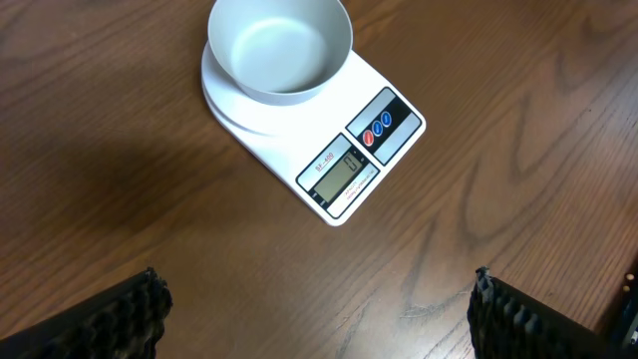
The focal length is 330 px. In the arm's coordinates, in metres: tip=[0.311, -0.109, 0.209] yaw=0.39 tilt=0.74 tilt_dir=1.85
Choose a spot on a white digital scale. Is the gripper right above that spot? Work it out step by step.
White digital scale: pixel (331, 143)
Spot straight below the gripper: (295, 279)
Offset right in the image ≈ 0.030 m
Offset up in the image ≈ 0.129 m
Image right, in the arm's axes = (cos(yaw), sin(yaw)) = (cos(0.39), sin(0.39)) = (0.925, 0.380)
Image up, in the arm's axes = (-sin(yaw), cos(yaw)) = (-0.380, 0.925)
Move = offset right × image right + offset up × image up = 0.030 × (0.925, 0.380) + 0.129 × (-0.380, 0.925) = (-0.021, 0.131) m
Target = tip + move = (0.311, -0.109) + (-0.021, 0.131) = (0.290, 0.022) m
Distance to move = √((-0.021)² + 0.131²) = 0.133 m
Lined up (within 0.02 m)? 0.133 ≥ 0.02, so no
